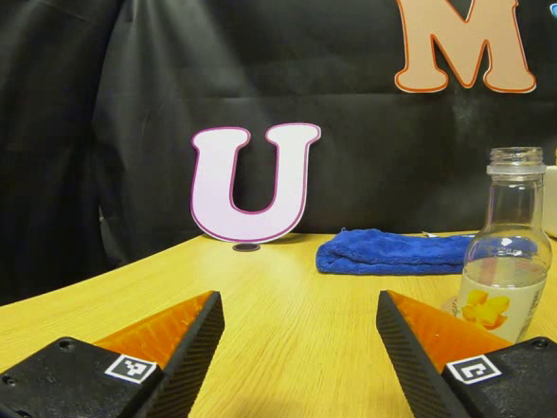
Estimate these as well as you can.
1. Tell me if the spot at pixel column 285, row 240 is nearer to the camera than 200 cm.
Yes
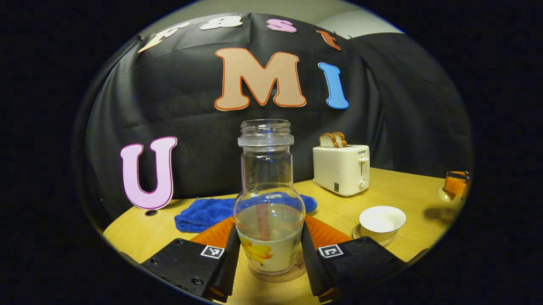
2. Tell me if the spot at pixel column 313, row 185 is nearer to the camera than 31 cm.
No
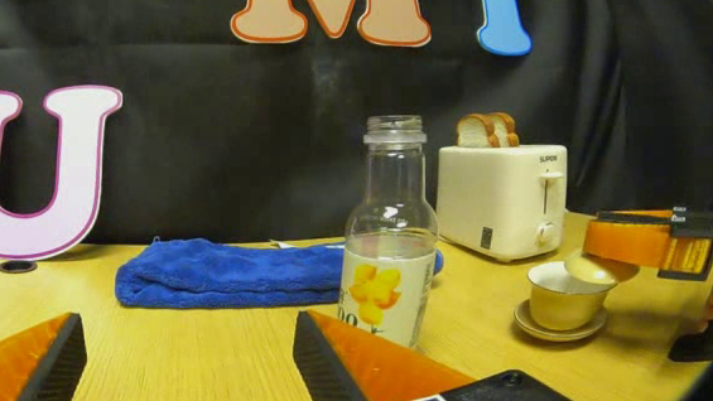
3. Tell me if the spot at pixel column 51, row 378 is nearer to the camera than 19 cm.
Yes
